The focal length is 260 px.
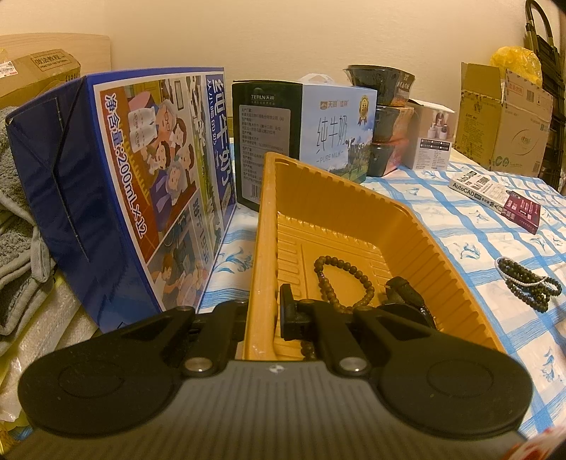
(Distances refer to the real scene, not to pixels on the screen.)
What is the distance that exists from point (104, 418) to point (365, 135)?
52.7cm

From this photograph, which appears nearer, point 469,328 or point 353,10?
point 469,328

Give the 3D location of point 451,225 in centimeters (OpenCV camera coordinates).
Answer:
(30.8, 0.3, 38.6)

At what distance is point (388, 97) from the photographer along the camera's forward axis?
0.478 metres

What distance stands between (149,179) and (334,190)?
0.726ft

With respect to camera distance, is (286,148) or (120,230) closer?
(120,230)

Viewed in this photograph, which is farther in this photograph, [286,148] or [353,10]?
[353,10]

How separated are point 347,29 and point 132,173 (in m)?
1.216

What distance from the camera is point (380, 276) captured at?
28.7 cm

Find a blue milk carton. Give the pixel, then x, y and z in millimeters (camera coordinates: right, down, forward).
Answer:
[124,198], at (-84, -14, 129)

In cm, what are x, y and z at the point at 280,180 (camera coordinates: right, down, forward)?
(0.6, -4.9, 29.8)

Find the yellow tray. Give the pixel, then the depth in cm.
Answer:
[261, 248], 14.4 cm

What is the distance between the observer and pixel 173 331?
7.7 centimetres

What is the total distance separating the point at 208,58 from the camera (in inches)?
38.68

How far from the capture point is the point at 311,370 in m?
0.057

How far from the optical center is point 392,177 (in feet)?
1.870

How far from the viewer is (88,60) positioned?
0.748 meters

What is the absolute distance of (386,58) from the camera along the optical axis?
38.60 inches

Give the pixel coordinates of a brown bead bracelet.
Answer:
(339, 279)

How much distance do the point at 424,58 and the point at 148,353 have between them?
57.34 inches
